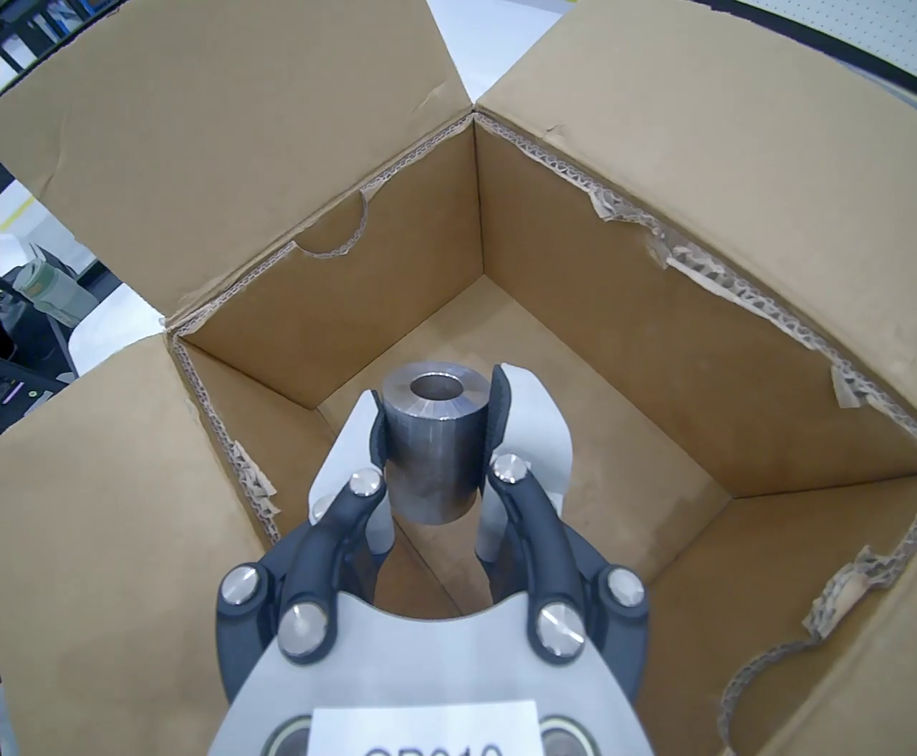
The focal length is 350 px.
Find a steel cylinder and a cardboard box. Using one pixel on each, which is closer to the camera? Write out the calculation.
Steel cylinder: at (418, 484), depth ~ 11.5 cm
Cardboard box: at (673, 216), depth ~ 16.4 cm
Depths: 11.5 < 16.4
Closer to the camera: steel cylinder
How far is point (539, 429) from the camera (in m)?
0.092
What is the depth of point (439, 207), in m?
0.255
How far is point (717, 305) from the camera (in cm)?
16.1
